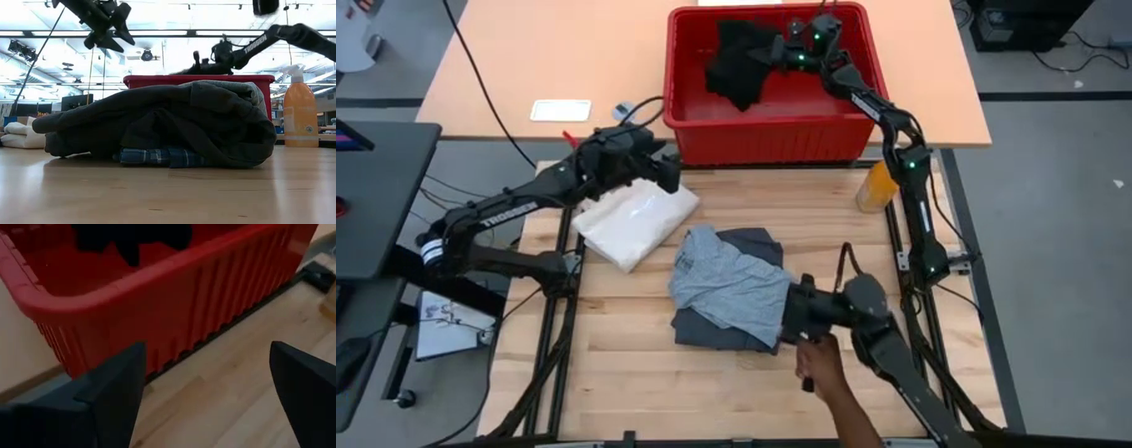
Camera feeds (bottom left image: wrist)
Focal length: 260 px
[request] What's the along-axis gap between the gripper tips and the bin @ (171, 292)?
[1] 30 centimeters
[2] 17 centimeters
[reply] 2
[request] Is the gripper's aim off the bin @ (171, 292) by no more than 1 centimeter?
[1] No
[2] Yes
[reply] 1
